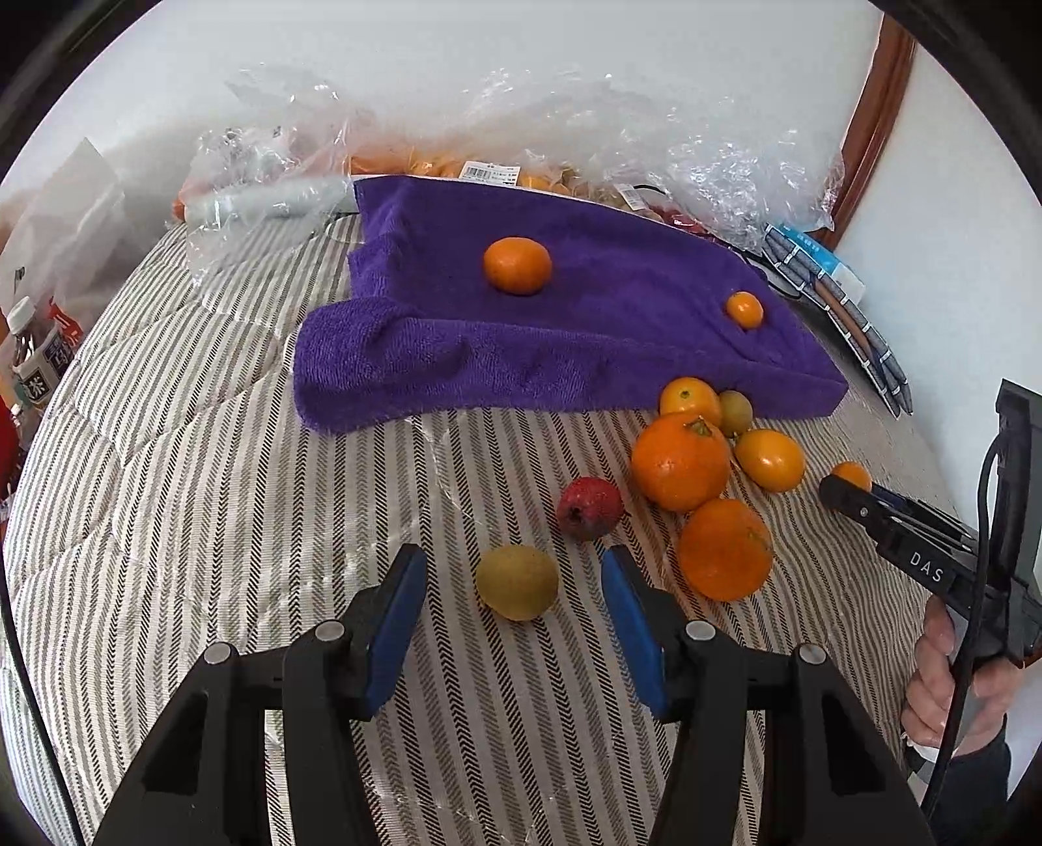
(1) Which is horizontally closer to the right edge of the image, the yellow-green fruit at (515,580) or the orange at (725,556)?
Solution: the orange
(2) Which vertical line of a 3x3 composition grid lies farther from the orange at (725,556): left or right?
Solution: left
